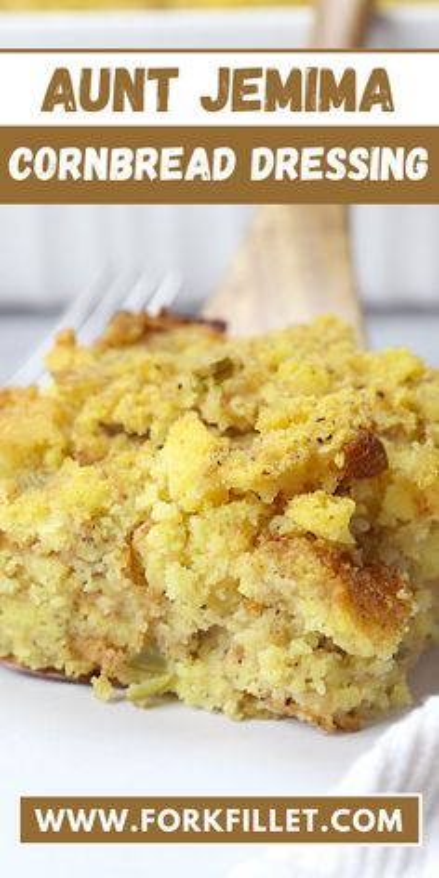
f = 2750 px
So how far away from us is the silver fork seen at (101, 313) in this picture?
61.4 centimeters.
